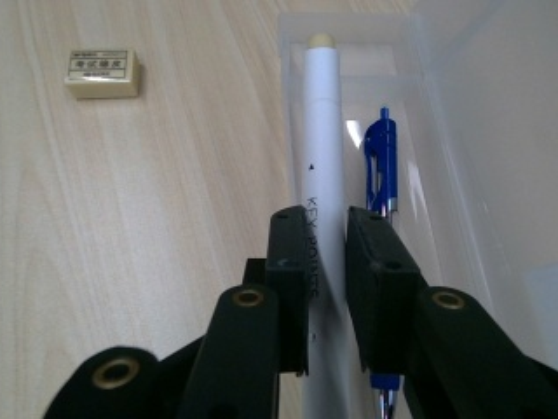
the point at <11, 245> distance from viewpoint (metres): 0.17
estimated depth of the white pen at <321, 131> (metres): 0.10
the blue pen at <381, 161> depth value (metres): 0.18
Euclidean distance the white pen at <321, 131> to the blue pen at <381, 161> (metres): 0.09
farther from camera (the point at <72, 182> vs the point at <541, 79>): point at <72, 182>
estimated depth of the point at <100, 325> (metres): 0.16
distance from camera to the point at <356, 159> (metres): 0.19
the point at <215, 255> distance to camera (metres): 0.17
